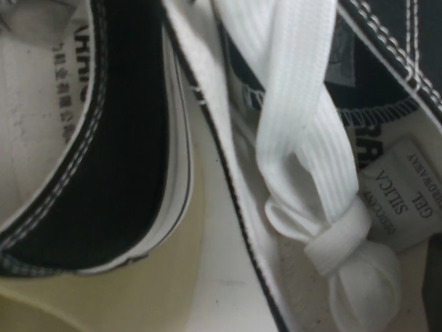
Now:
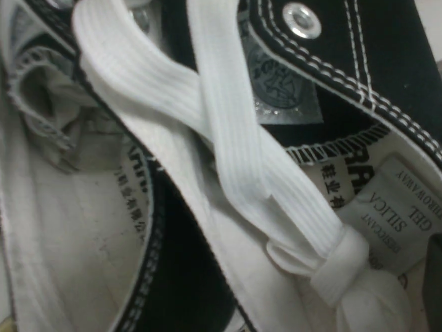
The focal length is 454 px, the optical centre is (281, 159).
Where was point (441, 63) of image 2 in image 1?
hidden
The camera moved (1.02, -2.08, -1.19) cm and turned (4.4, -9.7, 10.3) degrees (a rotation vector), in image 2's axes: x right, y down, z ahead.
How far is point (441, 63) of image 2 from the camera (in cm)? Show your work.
Same point in image 1: hidden, so can't triangulate
Depth by eye ≈ 25.0 cm
